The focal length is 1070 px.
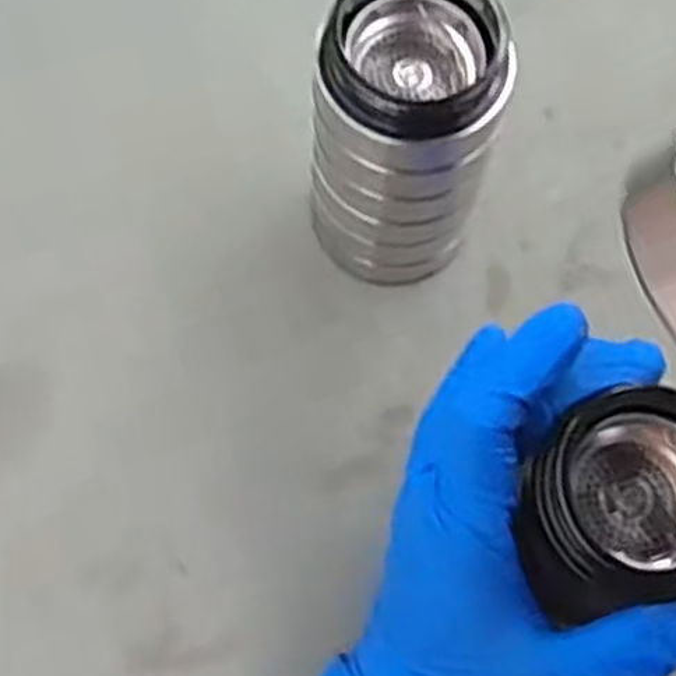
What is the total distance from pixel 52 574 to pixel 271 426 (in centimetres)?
9.5

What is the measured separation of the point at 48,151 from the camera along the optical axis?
46.8 cm

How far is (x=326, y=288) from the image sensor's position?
433 millimetres

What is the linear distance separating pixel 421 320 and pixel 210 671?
15.1cm

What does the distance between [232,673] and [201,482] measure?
0.07m

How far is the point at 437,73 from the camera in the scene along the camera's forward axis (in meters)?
0.35

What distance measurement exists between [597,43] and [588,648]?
0.930 feet

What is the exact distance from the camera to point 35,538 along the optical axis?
1.307 ft

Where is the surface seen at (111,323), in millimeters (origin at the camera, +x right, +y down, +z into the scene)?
(-92, -6, 433)

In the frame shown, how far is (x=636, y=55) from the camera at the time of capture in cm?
48.3

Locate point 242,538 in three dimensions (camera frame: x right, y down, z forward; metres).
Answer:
(-0.036, 0.074, 0.406)

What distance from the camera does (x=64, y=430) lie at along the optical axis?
1.361ft

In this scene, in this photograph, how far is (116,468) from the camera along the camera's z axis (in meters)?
0.41

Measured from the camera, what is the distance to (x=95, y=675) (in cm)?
38.6

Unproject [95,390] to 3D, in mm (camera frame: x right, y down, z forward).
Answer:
(-95, 20, 422)

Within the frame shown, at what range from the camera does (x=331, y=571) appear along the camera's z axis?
0.40 metres

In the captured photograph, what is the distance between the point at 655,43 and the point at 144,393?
28.3 centimetres

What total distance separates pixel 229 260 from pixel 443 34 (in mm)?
143
